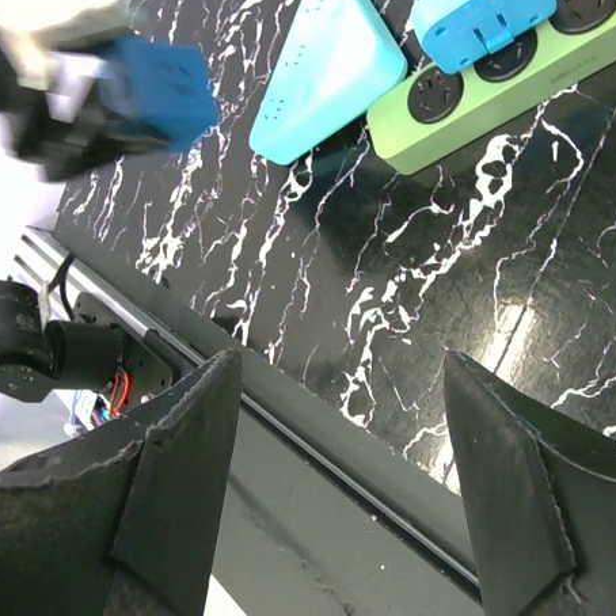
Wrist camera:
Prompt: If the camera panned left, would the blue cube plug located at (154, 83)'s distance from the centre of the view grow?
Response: no

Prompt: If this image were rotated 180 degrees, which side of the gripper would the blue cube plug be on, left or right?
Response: right

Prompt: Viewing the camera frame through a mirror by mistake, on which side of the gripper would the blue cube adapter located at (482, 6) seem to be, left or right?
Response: left

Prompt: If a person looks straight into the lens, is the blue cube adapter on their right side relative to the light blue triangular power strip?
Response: no

